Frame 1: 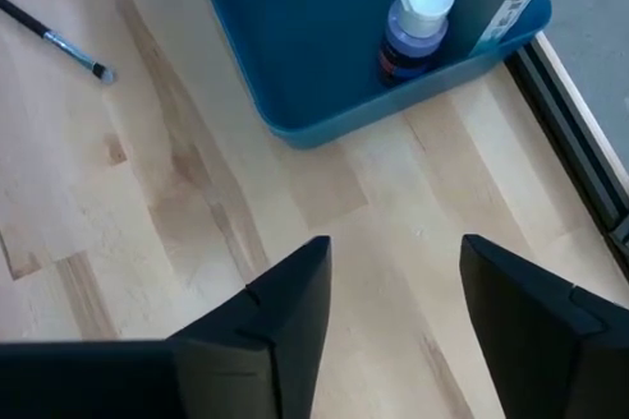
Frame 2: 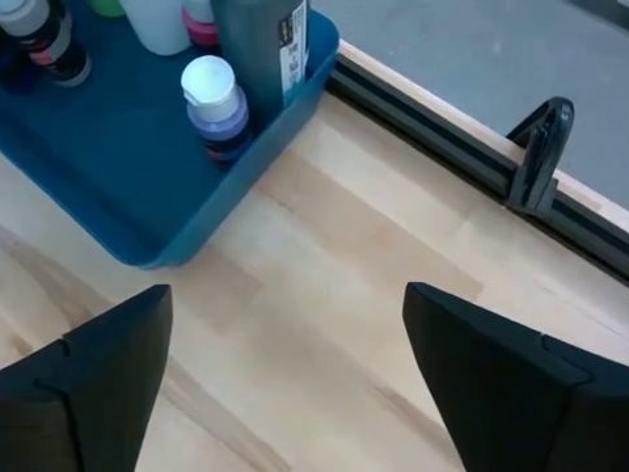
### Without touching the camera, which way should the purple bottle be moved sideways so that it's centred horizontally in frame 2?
Right

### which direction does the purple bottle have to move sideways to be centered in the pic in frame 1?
Left

